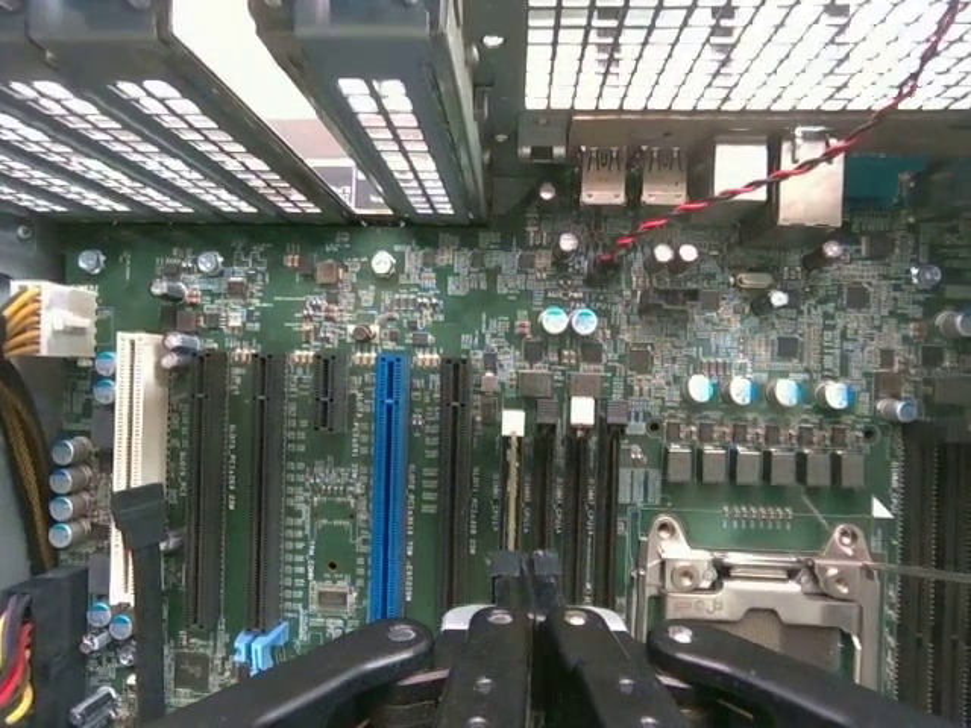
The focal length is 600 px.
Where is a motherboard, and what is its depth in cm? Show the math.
Pixel: (399, 405)
Endpoints: (84, 465), (903, 443)
Size in pixels = sqrt((903 - 84)^2 + (465 - 443)^2) = 819 px
True size: about 26.7 cm
Depth = focal length * true size / size in pixels = 600 * 26.7 / 819 = 19.6 cm
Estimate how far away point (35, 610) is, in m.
0.18
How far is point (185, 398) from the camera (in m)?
0.20
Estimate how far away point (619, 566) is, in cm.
18.9
